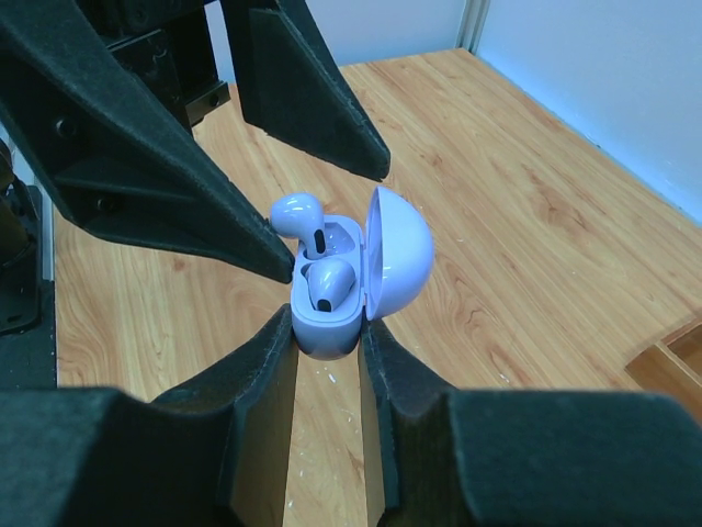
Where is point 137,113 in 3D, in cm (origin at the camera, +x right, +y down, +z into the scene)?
(-5.6, -3.9, 11.3)

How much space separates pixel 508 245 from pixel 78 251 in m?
0.462

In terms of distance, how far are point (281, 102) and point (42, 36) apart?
88 millimetres

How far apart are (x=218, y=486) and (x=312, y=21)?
0.505 feet

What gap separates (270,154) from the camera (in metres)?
0.563

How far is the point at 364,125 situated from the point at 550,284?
0.361 metres

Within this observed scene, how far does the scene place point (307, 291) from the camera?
0.121 metres

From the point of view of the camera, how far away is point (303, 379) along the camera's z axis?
364mm

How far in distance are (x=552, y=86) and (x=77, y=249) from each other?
2.364ft

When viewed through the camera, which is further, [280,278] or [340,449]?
[340,449]

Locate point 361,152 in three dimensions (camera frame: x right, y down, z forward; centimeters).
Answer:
(0.5, -4.3, 16.8)

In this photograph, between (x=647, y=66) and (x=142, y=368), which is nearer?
(x=142, y=368)

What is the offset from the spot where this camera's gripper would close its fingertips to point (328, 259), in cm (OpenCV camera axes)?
(0.1, -2.0, -2.4)

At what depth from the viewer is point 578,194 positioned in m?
0.547

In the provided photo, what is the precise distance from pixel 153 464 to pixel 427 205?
493mm

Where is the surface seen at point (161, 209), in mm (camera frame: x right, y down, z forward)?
(-63, -17, 143)

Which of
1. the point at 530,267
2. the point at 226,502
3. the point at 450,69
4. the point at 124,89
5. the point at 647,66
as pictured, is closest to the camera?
the point at 226,502

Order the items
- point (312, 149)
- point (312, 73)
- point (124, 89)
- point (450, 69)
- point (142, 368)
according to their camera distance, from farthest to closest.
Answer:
1. point (450, 69)
2. point (142, 368)
3. point (312, 149)
4. point (312, 73)
5. point (124, 89)

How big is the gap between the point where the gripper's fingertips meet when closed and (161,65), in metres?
0.109

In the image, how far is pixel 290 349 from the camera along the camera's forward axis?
118mm

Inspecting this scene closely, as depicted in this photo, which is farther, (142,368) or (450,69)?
(450,69)

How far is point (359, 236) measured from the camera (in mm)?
138

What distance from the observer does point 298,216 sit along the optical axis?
0.414ft

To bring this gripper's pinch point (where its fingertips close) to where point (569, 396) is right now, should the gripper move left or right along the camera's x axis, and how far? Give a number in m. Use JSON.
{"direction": "right", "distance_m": 0.024}

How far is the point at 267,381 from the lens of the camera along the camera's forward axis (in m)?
0.086

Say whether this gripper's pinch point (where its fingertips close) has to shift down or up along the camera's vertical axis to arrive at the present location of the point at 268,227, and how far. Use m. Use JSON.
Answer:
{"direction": "up", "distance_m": 0.029}

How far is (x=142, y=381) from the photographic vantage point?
0.353 m
